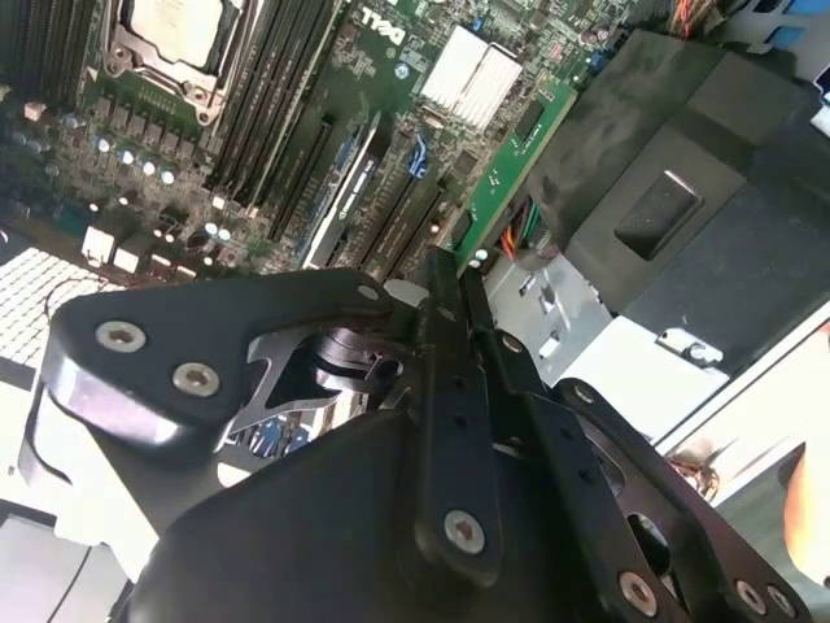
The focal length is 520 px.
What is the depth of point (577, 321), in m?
0.240
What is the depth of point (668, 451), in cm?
25.0
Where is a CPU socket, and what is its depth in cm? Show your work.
Location: (186, 46)
Endpoints: (104, 62), (240, 62)
Span in pixels = 240 - 104 = 136 px
Actual span ≈ 8.1 cm
Depth = focal length · actual span / span in pixels = 520 · 8.1 / 136 = 31.0 cm
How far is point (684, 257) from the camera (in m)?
0.196
